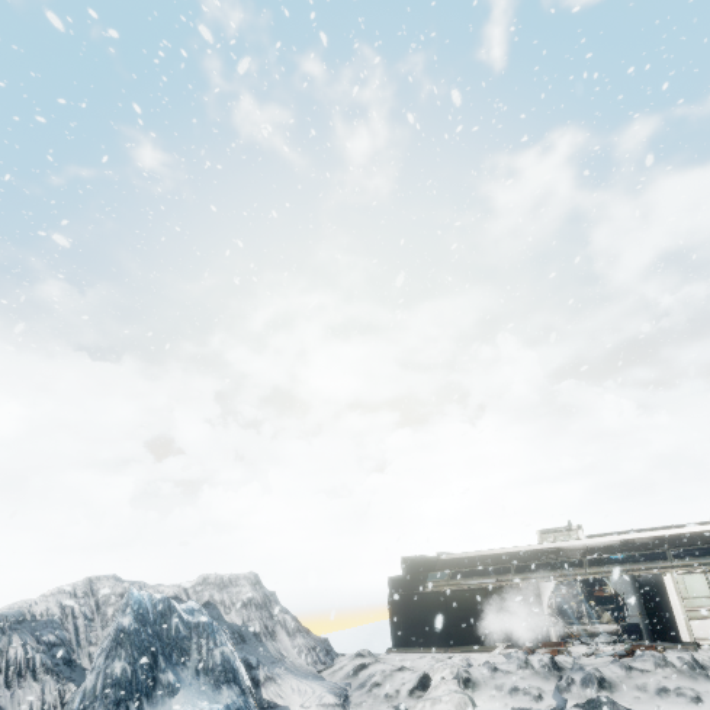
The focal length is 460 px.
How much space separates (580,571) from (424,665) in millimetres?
8604

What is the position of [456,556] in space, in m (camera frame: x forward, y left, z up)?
(27.01, -6.27, -12.54)

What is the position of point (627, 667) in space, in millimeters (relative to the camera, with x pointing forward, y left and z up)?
(15460, -9930, -11442)

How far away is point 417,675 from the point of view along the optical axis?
1798cm

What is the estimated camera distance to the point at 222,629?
808 inches

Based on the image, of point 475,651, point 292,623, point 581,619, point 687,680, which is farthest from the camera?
point 581,619

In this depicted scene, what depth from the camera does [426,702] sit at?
1596cm

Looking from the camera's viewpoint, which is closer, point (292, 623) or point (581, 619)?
point (292, 623)

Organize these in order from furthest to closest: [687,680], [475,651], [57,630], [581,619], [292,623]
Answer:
1. [581,619]
2. [292,623]
3. [475,651]
4. [57,630]
5. [687,680]

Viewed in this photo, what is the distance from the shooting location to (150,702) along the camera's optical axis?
1544 cm

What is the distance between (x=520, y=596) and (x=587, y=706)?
26.2ft

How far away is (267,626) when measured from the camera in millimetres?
22415

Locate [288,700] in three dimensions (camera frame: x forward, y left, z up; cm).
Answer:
(1756, 263, -1401)

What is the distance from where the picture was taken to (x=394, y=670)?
1885 cm

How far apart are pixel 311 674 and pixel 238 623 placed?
4339 millimetres

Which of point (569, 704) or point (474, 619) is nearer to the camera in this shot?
point (569, 704)

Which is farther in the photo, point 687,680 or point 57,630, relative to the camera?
point 57,630

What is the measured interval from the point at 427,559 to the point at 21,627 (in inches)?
806

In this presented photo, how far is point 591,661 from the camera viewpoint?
17697 mm

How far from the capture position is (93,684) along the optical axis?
51.6ft

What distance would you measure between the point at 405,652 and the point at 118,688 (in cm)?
1395

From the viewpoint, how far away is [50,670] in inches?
657

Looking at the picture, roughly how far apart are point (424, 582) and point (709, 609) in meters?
13.2
